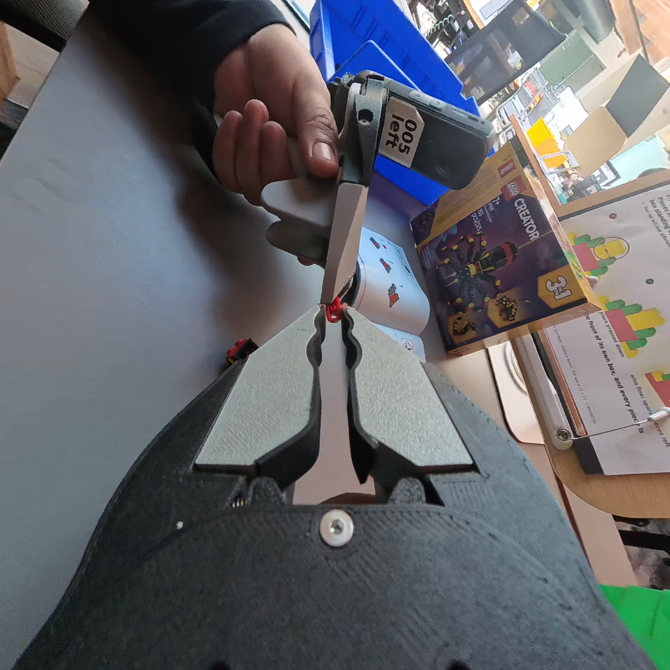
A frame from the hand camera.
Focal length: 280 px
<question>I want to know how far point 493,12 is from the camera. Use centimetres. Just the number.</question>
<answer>357.2</answer>
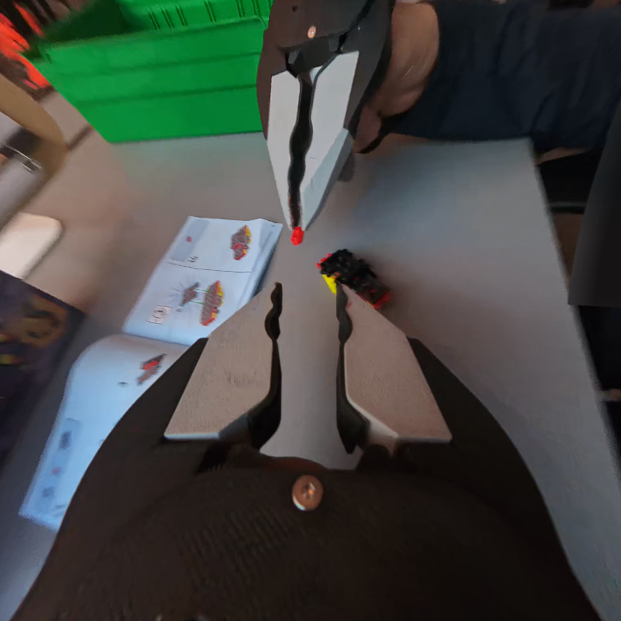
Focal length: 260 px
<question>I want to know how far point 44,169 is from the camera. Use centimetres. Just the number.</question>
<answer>24.7</answer>
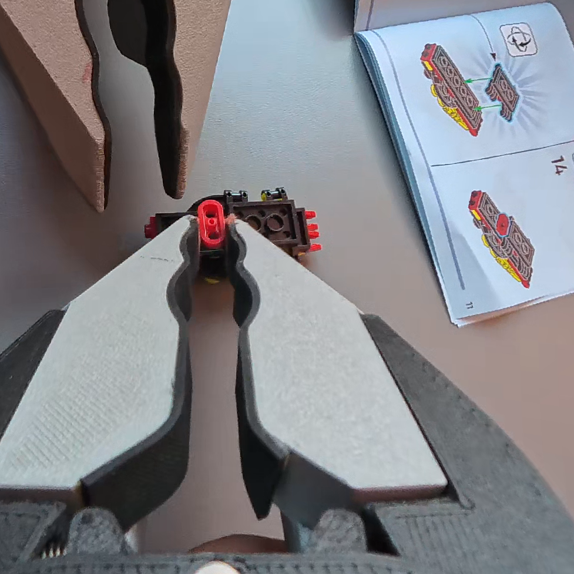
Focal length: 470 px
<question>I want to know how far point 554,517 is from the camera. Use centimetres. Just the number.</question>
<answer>6.9</answer>
